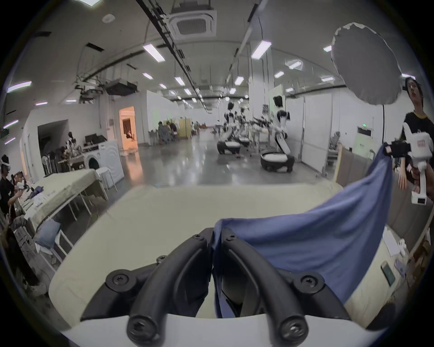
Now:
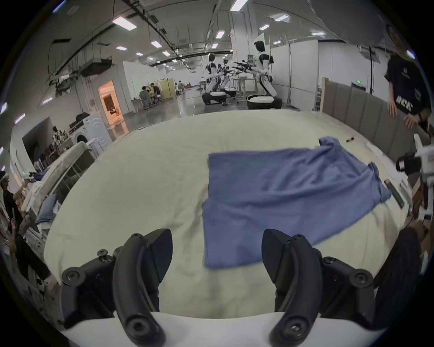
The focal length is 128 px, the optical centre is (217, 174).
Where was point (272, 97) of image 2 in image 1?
[285, 156]
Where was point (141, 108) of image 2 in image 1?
[157, 142]
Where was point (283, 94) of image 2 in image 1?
[295, 150]
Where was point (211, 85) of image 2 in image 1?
[227, 134]
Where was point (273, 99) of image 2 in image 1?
[286, 158]
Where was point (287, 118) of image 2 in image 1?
[305, 201]
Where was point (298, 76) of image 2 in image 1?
[310, 131]
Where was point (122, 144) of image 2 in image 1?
[138, 204]
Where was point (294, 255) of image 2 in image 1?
on the gripper
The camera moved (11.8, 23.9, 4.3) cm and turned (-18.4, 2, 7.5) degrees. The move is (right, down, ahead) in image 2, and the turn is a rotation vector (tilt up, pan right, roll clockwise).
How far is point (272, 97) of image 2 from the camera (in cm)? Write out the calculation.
Same point in image 1: (285, 156)
Lens distortion: too large to triangulate
Depth by eye ≈ 212.5 cm
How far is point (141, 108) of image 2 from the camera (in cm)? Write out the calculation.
Same point in image 1: (157, 142)
Lens distortion: too large to triangulate
Depth by eye ≈ 547.2 cm
